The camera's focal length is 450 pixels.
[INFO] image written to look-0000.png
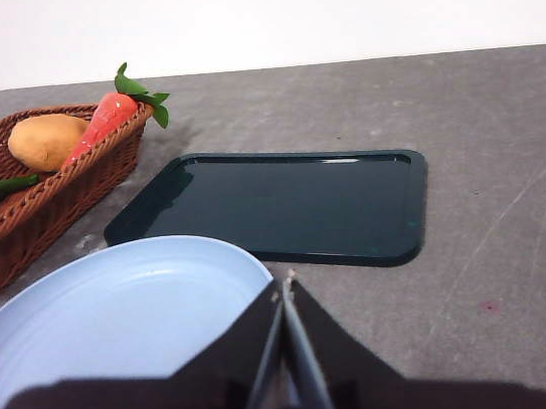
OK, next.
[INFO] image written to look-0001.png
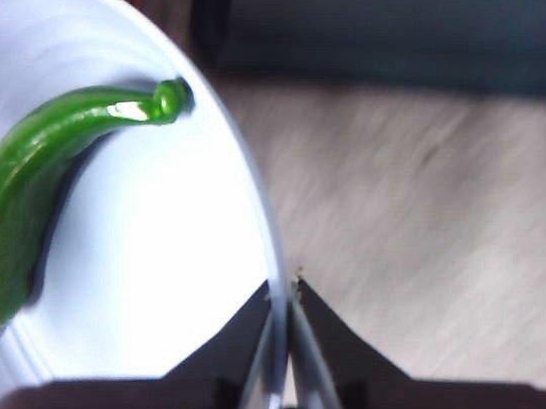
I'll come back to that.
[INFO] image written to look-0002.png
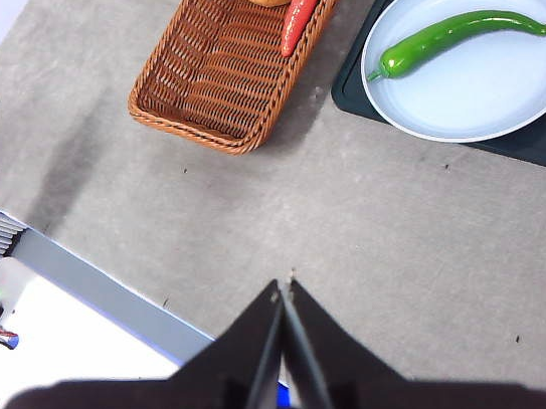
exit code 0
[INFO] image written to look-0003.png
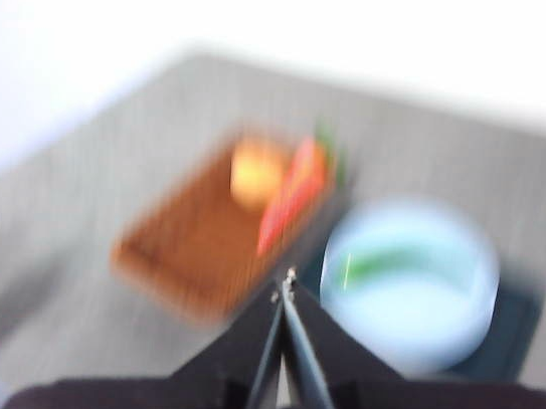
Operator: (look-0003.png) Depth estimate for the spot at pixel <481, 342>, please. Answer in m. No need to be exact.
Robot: 0.49 m
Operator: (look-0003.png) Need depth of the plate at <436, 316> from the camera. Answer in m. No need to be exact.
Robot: 0.51 m
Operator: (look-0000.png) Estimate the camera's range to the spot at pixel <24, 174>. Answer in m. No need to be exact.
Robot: 0.53 m
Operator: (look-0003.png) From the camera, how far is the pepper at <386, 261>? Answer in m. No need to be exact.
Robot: 0.57 m
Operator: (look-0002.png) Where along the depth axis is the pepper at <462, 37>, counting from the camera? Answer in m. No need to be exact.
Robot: 0.45 m
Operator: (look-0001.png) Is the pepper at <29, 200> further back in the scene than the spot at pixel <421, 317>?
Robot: no
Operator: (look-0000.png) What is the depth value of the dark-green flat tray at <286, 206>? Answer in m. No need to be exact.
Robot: 0.39 m
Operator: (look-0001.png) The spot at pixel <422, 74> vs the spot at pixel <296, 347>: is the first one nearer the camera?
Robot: no
